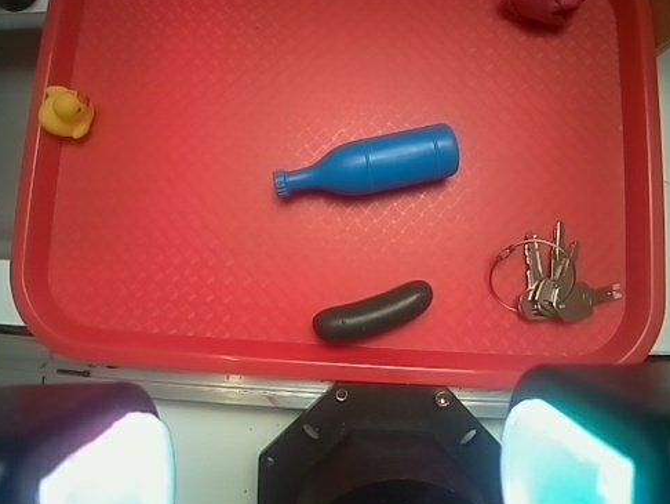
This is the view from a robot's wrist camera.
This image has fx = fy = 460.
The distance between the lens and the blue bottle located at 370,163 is 27.4 cm.
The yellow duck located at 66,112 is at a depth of 27.7 cm.
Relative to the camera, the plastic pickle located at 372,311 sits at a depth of 27.1 cm.
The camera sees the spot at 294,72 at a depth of 30.1 cm.
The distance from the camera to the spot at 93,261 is 28.9 cm.
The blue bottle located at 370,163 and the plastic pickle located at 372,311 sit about 8.8 cm from each other.
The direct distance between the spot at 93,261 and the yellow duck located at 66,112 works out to 9.7 cm.
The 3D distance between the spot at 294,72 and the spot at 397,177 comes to 10.2 cm.
